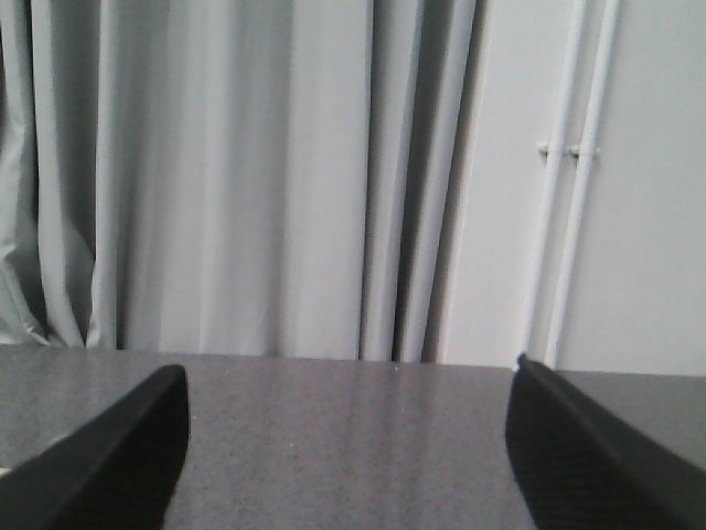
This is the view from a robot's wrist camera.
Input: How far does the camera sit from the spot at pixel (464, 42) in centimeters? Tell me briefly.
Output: Looks like 74.9 cm.
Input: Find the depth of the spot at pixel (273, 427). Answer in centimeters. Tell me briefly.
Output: Roughly 59.7 cm.
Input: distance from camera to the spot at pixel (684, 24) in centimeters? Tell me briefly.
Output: 76.9 cm.
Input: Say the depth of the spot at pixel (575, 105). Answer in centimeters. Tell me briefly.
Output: The depth is 77.3 cm.
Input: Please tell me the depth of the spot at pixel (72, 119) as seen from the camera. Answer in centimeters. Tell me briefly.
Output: Approximately 70.6 cm.
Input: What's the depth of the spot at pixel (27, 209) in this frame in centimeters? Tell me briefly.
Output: It's about 70.4 cm away.
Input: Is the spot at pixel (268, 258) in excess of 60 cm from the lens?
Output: Yes.
